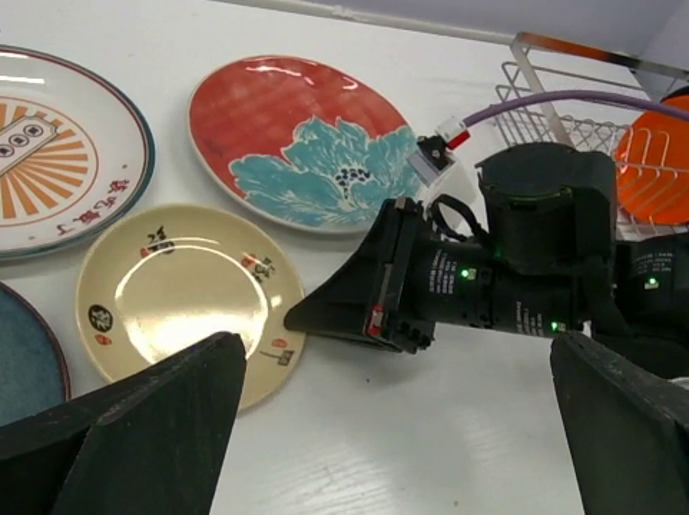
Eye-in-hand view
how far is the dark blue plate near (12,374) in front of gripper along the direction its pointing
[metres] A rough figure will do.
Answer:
Approx. 0.08 metres.
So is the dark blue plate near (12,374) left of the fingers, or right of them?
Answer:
Left.
